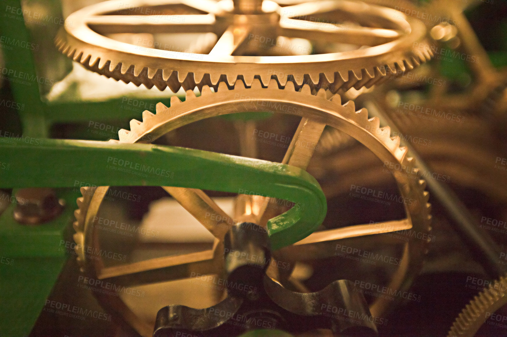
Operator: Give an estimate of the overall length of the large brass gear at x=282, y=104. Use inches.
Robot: The true length of the large brass gear at x=282, y=104, not its pixel size, is 7.2 inches.
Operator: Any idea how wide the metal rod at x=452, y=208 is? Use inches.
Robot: Measured across, the metal rod at x=452, y=208 comes to 0.5 inches.
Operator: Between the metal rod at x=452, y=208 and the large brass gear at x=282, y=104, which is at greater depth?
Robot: Depth comparison of the metal rod at x=452, y=208 and the large brass gear at x=282, y=104: the farther is the metal rod.
